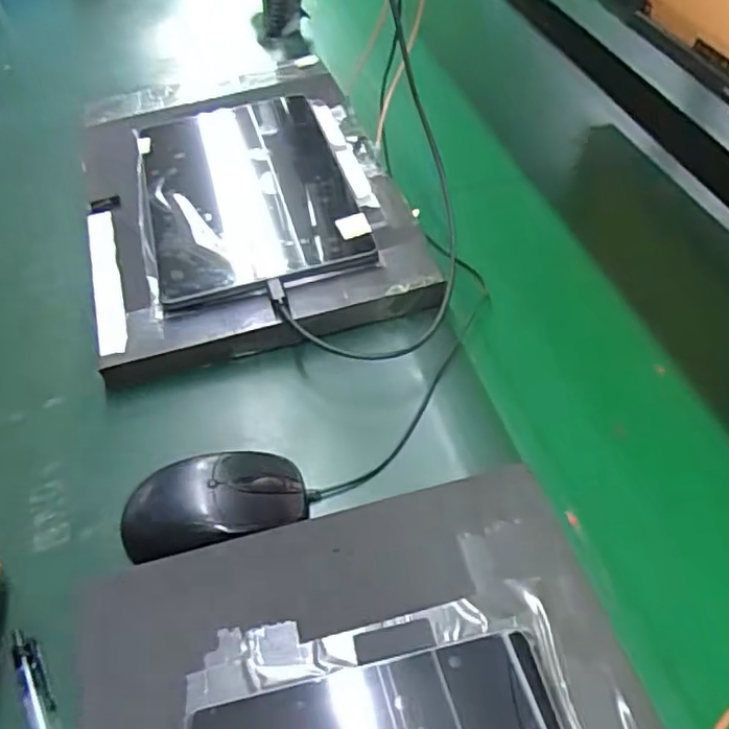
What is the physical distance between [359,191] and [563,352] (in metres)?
0.207

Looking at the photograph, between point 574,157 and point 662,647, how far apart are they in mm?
484

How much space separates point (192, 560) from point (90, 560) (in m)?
0.073

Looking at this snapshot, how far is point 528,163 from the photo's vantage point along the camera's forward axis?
0.707 metres

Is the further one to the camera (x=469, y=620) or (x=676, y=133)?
(x=676, y=133)

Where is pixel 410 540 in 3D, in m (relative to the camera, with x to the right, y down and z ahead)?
(0.025, 0.096, 0.362)

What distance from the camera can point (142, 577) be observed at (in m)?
0.361

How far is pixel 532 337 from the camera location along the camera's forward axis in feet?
1.601

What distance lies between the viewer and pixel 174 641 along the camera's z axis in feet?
1.102

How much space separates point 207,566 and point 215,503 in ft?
0.116

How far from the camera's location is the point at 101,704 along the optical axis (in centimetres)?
32.0

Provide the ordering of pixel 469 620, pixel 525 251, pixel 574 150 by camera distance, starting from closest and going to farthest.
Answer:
pixel 469 620 < pixel 525 251 < pixel 574 150

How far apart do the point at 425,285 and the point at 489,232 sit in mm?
116

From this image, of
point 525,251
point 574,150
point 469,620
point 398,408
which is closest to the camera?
point 469,620

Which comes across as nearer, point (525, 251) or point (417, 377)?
point (417, 377)

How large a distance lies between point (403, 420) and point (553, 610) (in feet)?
0.510

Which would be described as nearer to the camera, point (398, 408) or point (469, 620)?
point (469, 620)

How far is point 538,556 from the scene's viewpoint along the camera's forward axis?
13.94 inches

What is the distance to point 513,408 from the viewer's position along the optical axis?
449mm

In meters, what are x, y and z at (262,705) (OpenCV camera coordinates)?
(-0.047, 0.158, 0.305)

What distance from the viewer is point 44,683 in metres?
0.339

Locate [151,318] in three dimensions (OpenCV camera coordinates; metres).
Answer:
(-0.155, -0.034, 0.479)

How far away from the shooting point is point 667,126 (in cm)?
72.4
